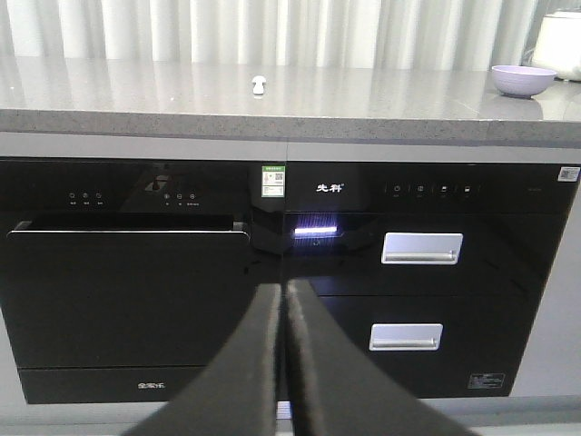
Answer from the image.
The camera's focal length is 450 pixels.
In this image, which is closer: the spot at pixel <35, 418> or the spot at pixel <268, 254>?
Pretty sure it's the spot at pixel <268, 254>.

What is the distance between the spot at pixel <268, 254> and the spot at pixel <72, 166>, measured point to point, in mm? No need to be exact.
~411 millimetres

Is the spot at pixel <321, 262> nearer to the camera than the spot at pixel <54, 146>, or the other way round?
the spot at pixel <54, 146>

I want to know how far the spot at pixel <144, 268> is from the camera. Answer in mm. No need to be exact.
That's 934 millimetres.

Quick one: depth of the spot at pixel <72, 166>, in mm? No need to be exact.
Estimated at 839 millimetres.

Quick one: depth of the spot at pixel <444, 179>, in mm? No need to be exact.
Roughly 893 millimetres.

